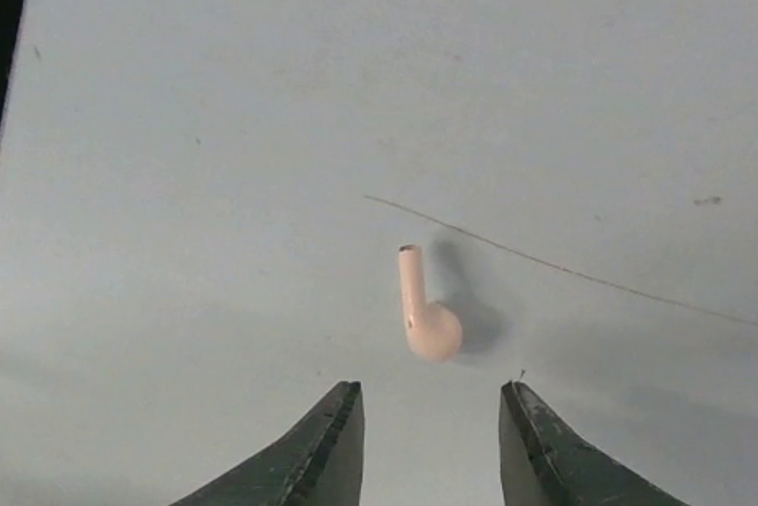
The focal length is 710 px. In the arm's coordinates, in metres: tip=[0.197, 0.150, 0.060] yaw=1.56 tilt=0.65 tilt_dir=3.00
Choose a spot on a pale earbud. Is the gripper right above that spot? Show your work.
Pale earbud: pixel (433, 324)
Where the gripper would land: (414, 338)
Offset right in the image ~ 0.006 m
Offset up in the image ~ 0.004 m
Image right, in the arm's axes = (cos(yaw), sin(yaw)) = (cos(1.56), sin(1.56)) = (0.011, 1.000)
Image up, in the arm's axes = (-sin(yaw), cos(yaw)) = (-1.000, 0.011)
Move = offset right * image right + offset up * image up = 0.006 * (0.011, 1.000) + 0.004 * (-1.000, 0.011) = (-0.004, 0.006) m
Goal = tip + move = (0.197, 0.150) + (-0.004, 0.006) = (0.193, 0.156) m
Distance to move = sqrt((-0.004)**2 + 0.006**2) = 0.007 m
Lined up (within 0.02 m)? 0.007 < 0.02, so yes
